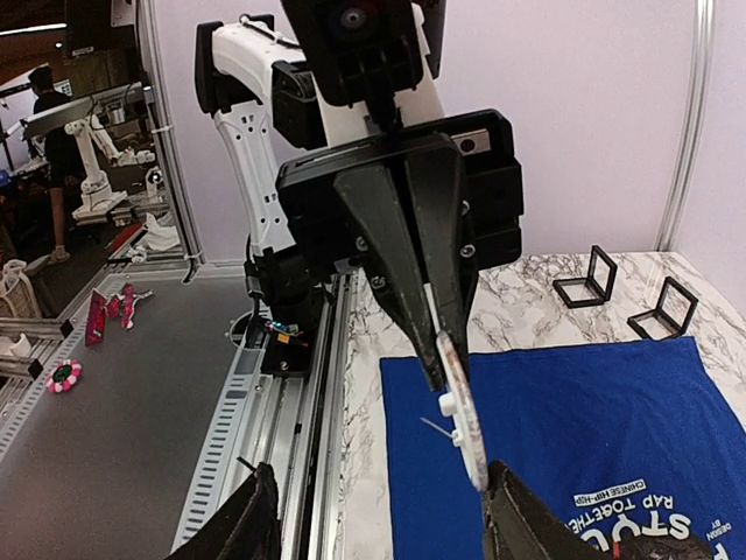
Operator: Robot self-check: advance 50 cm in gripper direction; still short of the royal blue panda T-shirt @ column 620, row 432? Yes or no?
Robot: no
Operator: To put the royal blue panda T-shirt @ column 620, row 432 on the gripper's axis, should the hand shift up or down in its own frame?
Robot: down
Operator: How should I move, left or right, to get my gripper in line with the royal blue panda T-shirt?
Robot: right
